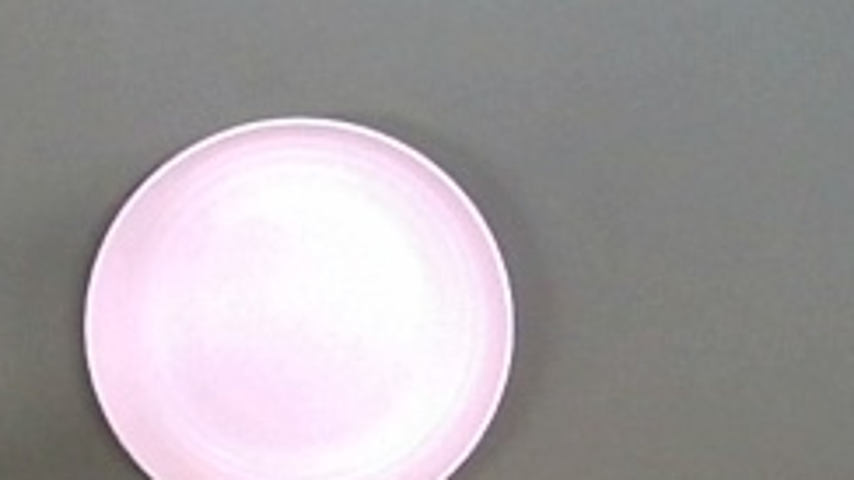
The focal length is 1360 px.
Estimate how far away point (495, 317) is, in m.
0.628
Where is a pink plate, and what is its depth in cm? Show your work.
Location: (295, 310)
Opposite edges: (85, 327), (512, 327)
Span in the image = 512 − 85 = 427 px
Physical span ≈ 19.7 cm
Distance = focal length × physical span ÷ span in the image = 1360 × 19.7 ÷ 427 = 62.7 cm
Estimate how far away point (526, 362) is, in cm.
65.0
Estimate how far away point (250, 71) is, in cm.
62.8
